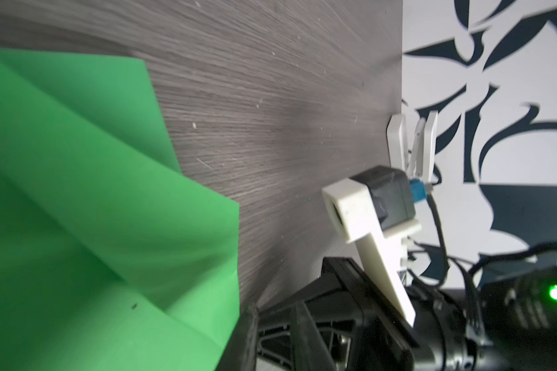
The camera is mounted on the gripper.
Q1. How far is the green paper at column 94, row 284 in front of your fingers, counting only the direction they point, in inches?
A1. 0.2 in

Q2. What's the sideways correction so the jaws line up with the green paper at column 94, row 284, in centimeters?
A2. 7.4 cm left

